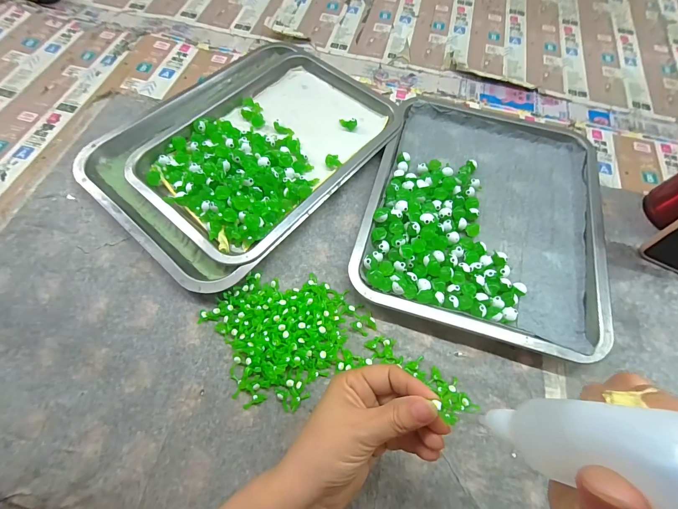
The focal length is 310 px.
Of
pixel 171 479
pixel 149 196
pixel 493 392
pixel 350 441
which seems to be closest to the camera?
pixel 350 441

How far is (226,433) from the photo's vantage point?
0.267 m

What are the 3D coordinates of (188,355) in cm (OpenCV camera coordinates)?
(-14.4, 9.7, 29.3)

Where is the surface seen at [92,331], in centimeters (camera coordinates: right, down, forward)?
(-24.0, 7.5, 29.8)

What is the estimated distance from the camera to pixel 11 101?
0.425 metres

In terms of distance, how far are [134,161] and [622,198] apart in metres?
0.612

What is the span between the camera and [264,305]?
12.10 inches

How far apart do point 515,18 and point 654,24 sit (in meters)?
0.252

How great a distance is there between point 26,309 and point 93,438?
15.1 centimetres

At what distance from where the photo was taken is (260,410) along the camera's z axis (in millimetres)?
276

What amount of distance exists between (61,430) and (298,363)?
8.17 inches

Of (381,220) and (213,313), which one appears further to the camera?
(381,220)

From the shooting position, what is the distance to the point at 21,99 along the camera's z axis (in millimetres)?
427

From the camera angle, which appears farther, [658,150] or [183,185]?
[658,150]

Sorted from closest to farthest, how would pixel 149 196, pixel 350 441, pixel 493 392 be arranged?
pixel 350 441 → pixel 493 392 → pixel 149 196

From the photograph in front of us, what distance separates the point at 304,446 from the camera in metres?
0.202

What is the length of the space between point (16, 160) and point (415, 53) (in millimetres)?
580

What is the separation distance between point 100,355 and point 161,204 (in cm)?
16.2

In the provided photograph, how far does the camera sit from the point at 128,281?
1.050ft

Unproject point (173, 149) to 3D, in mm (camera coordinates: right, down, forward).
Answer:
(-207, -131, 382)

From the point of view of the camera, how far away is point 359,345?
304mm

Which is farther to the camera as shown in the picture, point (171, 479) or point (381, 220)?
point (381, 220)

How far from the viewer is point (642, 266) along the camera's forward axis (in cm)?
35.1
